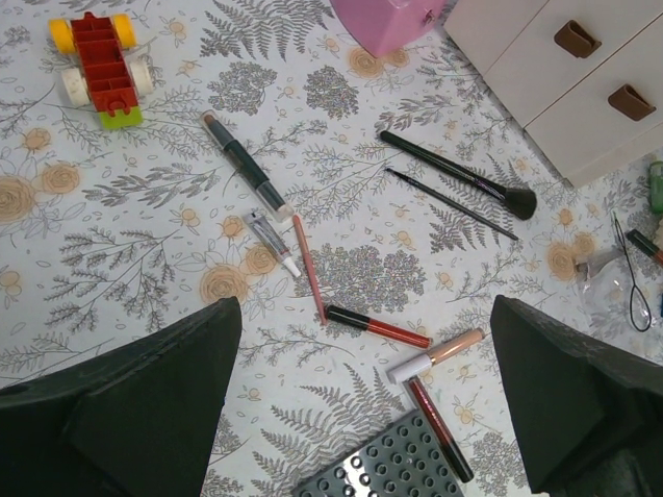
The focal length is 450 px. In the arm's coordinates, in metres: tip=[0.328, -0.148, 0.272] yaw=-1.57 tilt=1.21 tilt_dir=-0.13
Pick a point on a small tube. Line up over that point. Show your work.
Small tube: pixel (260, 226)
Going straight down, the gripper lands at: (274, 362)
Error right in the image: about -0.021 m
Error up in the image: about 0.118 m
Image right, in the arm's axes = (cos(yaw), sin(yaw)) = (cos(-1.57), sin(-1.57)) = (0.001, -1.000)
Image up, in the arm's axes = (-sin(yaw), cos(yaw)) = (1.000, 0.001)
Move = error right * image right + error up * image up = -0.021 * (0.001, -1.000) + 0.118 * (1.000, 0.001) = (0.118, 0.021) m
Target = tip + move = (0.328, -0.148) + (0.118, 0.021) = (0.446, -0.127) m
Distance to move = sqrt(0.118^2 + 0.021^2) = 0.120 m
Already lined up (within 0.02 m)? 0.120 >= 0.02, so no
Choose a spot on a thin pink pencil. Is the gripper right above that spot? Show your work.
Thin pink pencil: pixel (297, 221)
Going straight down, the gripper lands at: (274, 362)
Error right in the image: about 0.012 m
Error up in the image: about 0.128 m
Image right, in the arm's axes = (cos(yaw), sin(yaw)) = (cos(-1.57), sin(-1.57)) = (0.001, -1.000)
Image up, in the arm's axes = (-sin(yaw), cos(yaw)) = (1.000, 0.001)
Move = error right * image right + error up * image up = 0.012 * (0.001, -1.000) + 0.128 * (1.000, 0.001) = (0.128, -0.012) m
Target = tip + move = (0.328, -0.148) + (0.128, -0.012) = (0.456, -0.160) m
Distance to move = sqrt(0.128^2 + (-0.012)^2) = 0.129 m
Lined up (within 0.02 m)? 0.129 >= 0.02, so no
